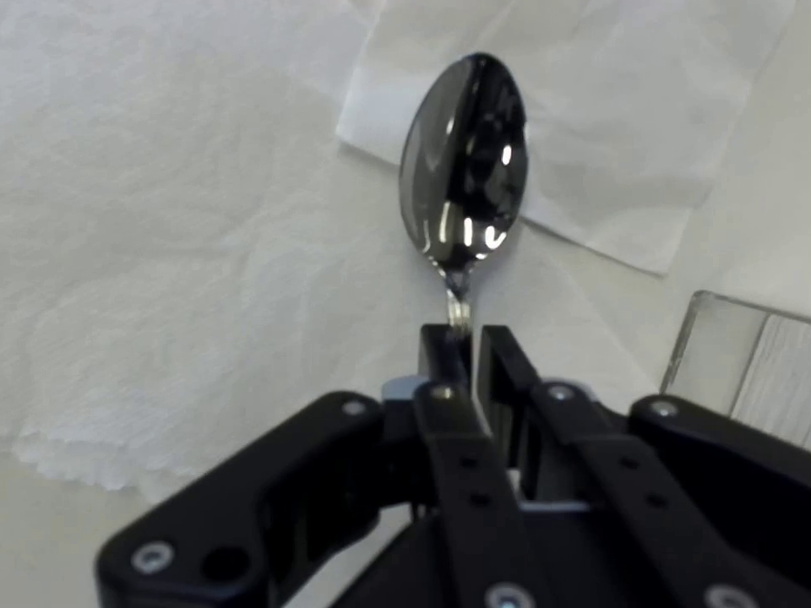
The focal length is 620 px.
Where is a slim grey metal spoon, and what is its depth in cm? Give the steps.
Location: (462, 170)
Edges: (449, 296), (476, 53)
Size in the image = √((476 − 449)² + (296 − 53)²) = 244 px
Physical size ≈ 6.4 cm
Distance = focal length × physical size / size in the image = 620 × 6.4 / 244 = 16.3 cm
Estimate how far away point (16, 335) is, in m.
0.158
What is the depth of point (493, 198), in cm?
16.4
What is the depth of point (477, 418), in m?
0.120
